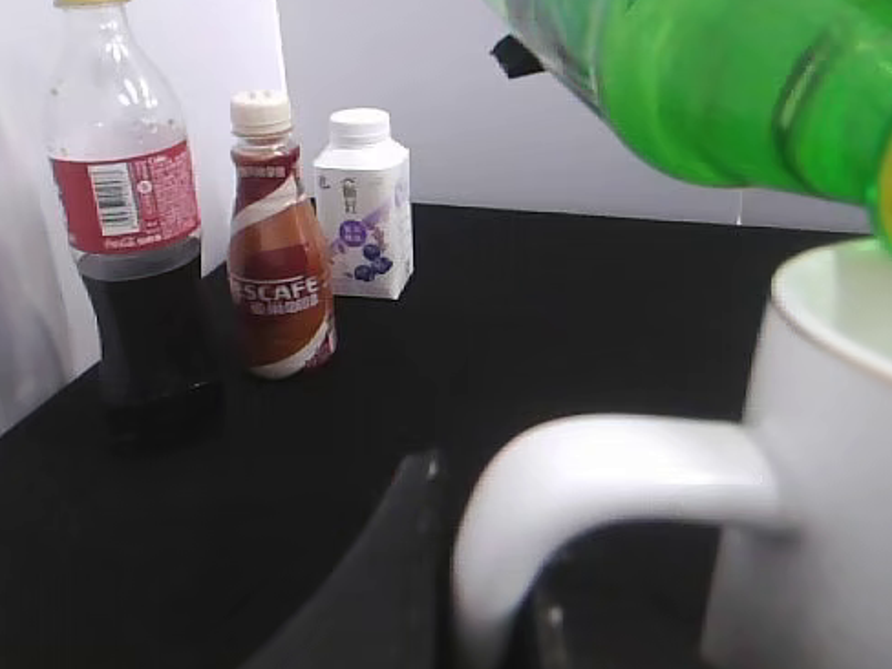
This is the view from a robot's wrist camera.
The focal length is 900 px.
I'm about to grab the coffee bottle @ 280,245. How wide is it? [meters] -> 0.052 meters.
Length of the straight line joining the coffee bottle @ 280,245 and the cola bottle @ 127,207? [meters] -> 0.108 meters.
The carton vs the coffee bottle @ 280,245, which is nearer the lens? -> The coffee bottle.
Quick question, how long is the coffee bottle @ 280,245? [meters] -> 0.166 meters.
